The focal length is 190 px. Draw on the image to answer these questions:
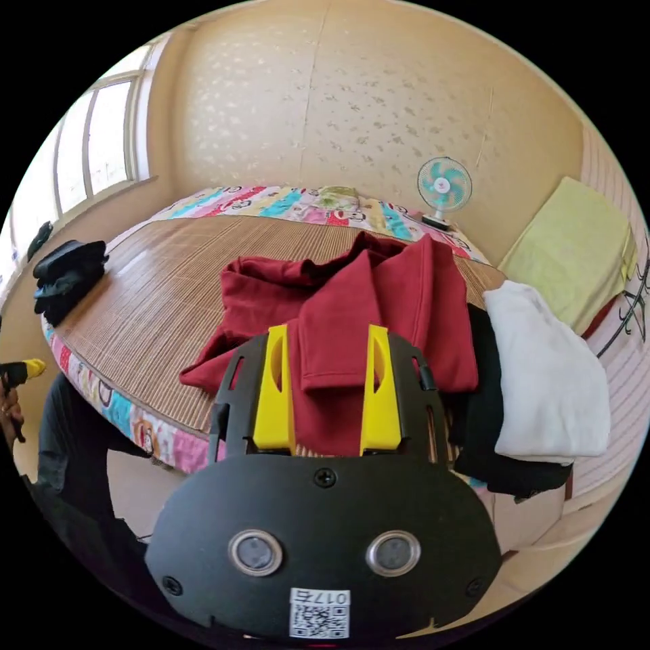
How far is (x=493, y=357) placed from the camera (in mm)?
219

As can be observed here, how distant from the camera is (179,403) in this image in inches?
7.95

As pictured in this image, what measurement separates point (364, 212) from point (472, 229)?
945 millimetres

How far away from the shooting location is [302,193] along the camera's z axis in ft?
3.246

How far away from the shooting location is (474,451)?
0.167m

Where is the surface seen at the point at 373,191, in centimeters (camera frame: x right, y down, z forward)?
(32.6, -95.4, 104.3)

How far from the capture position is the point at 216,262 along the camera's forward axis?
1.393ft

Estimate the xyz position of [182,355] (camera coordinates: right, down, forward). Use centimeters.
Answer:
(-22.4, 3.3, 25.0)

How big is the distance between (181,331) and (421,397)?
1.176 feet

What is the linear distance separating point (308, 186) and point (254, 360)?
142.9 centimetres

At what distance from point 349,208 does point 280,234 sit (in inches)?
19.91

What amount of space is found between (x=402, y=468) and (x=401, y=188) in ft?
4.789

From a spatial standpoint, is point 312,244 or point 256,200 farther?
point 256,200

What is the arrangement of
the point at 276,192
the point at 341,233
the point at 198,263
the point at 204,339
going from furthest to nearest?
the point at 276,192
the point at 341,233
the point at 198,263
the point at 204,339

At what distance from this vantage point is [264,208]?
739 millimetres

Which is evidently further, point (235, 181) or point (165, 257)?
point (235, 181)

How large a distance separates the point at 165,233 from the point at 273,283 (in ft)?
2.234

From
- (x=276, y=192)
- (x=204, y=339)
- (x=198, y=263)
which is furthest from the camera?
(x=276, y=192)

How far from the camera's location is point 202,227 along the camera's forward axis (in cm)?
58.0

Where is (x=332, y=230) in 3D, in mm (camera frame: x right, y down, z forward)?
(29, -376, 635)

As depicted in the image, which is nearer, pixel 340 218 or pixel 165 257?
pixel 165 257

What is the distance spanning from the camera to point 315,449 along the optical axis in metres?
0.189

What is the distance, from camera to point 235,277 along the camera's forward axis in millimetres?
303
